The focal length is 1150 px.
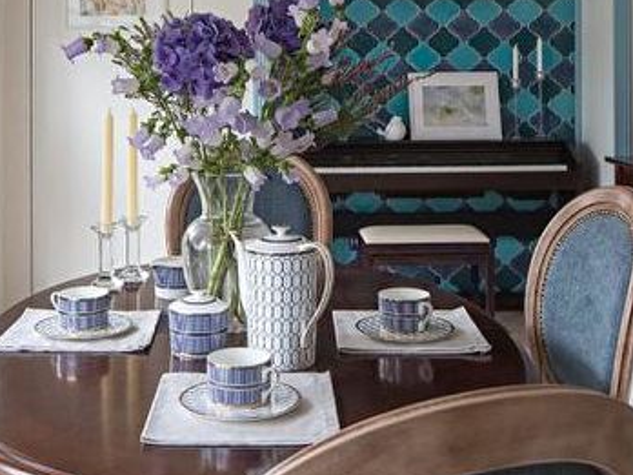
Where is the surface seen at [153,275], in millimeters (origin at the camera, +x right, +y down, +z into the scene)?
(-346, 80, 2480)

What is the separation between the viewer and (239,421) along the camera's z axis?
1.57 metres

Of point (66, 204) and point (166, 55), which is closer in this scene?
point (166, 55)

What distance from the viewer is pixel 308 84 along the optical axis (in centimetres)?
185

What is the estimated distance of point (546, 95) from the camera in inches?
228

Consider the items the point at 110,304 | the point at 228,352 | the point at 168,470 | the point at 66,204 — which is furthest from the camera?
the point at 66,204

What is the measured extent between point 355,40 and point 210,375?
4.29m

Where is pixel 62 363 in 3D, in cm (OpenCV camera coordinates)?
(-42, 20, 193)

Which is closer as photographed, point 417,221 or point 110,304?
point 110,304

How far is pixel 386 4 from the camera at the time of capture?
5758mm

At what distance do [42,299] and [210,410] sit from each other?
98 cm

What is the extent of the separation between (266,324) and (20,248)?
12.1 feet

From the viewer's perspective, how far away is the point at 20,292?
5.33 meters

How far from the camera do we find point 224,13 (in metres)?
5.22

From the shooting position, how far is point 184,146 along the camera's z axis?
1902mm

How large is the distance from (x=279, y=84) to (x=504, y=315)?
407 centimetres

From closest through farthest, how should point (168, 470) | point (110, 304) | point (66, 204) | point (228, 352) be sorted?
1. point (168, 470)
2. point (228, 352)
3. point (110, 304)
4. point (66, 204)

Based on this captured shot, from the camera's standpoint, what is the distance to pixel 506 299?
19.2 ft

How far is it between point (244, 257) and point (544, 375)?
754 mm

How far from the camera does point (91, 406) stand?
1676mm

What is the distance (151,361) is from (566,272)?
0.89m

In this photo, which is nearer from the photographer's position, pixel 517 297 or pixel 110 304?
pixel 110 304

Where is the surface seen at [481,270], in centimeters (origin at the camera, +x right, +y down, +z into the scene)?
(76, 15, 526)
